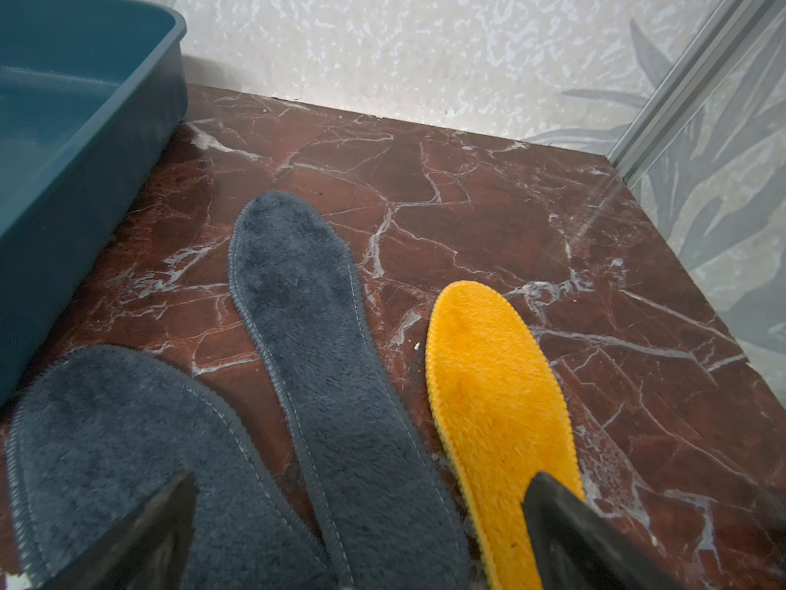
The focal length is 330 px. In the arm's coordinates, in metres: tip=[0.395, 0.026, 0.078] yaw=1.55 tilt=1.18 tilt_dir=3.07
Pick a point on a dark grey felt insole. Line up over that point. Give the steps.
Dark grey felt insole: at (387, 515)
Spot straight below the gripper: (341, 525)
Gap right in the picture ≈ 0.021 m
Gap up in the picture ≈ 0.004 m
Picture right, in the arm's axes = (cos(yaw), sin(yaw)) = (cos(1.55), sin(1.55)) = (0.021, 1.000)
Picture up, in the arm's axes = (-sin(yaw), cos(yaw)) = (-1.000, 0.021)
Move = gap right · picture right + gap up · picture up = 0.021 · (0.021, 1.000) + 0.004 · (-1.000, 0.021) = (-0.004, 0.021) m
Target = tip + move = (0.395, 0.026) + (-0.004, 0.021) = (0.391, 0.047) m
Distance to move = √((-0.004)² + 0.021²) = 0.021 m
Lined up already (within 0.02 m)? 0.021 ≥ 0.02, so no
